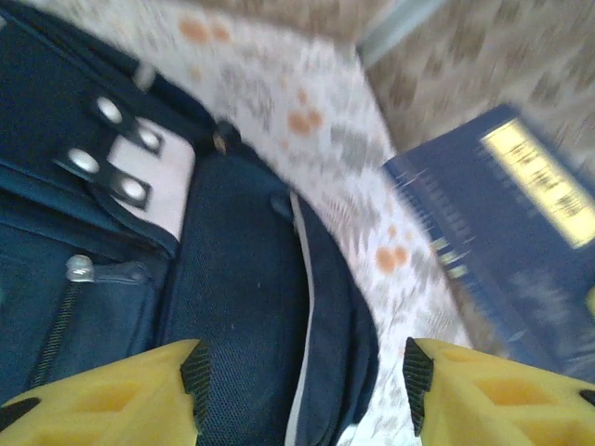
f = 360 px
Tell me whether pixel (304, 51) is closer to the camera than pixel (472, 202).
Options: No | Yes
=> No
Taking pixel (20, 292) as the reference, how far behind it is pixel (524, 144) in depth?
Options: 0.022 meters | 0.013 meters | 0.037 meters | 0.061 meters
=> 0.061 meters
please estimate depth for pixel (187, 192)
Options: 0.547 meters | 0.277 meters | 1.080 meters
=> 0.277 meters
Distance from pixel (524, 144) to pixel (483, 276)?
Options: 0.185 meters | 0.108 meters
=> 0.108 meters
please estimate depth for pixel (483, 276)
Options: 0.195 meters | 0.307 meters
=> 0.195 meters
What's the distance from my viewpoint to pixel (77, 202)?
Options: 0.208 meters | 0.096 meters | 0.447 meters | 0.045 meters
=> 0.208 meters
If you stretched a string from pixel (77, 202) straight to pixel (20, 292), how long would it be?
Options: 0.055 meters | 0.027 meters
=> 0.055 meters
